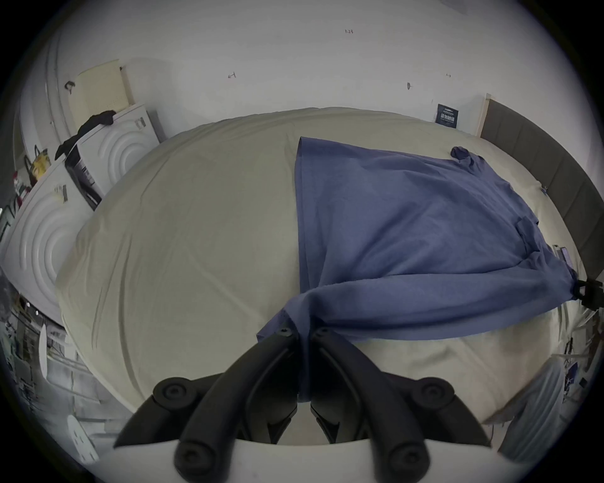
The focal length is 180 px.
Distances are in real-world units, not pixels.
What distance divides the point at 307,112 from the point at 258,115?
0.24 m

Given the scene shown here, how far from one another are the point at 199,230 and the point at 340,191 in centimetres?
21.4

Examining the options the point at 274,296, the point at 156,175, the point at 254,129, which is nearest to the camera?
the point at 274,296

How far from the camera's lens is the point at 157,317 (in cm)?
15.7

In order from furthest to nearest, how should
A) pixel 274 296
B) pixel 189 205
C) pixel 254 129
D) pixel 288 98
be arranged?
pixel 288 98, pixel 254 129, pixel 189 205, pixel 274 296

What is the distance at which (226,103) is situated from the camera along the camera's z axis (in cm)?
78.0

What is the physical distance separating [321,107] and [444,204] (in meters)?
0.90

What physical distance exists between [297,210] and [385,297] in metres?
0.16

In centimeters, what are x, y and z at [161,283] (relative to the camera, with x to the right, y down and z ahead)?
(-18.9, 5.5, 18.7)

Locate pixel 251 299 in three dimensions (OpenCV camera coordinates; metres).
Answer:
(-0.052, 0.058, 0.171)

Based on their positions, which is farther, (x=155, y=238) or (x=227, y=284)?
(x=155, y=238)

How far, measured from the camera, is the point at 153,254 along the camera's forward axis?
0.716ft

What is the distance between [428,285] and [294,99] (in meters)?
1.05

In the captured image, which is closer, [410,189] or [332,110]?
[410,189]

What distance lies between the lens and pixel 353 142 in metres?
0.38

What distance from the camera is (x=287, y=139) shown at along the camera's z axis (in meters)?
0.42

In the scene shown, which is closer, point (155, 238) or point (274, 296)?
point (274, 296)

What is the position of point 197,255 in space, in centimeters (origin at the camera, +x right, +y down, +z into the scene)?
(-13.9, 1.7, 21.1)

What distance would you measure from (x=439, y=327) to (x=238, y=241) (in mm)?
250

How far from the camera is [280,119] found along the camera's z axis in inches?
23.16

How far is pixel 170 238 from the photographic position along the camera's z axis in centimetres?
23.6

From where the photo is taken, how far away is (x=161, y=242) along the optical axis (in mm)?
233

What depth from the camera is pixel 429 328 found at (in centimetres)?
13.0
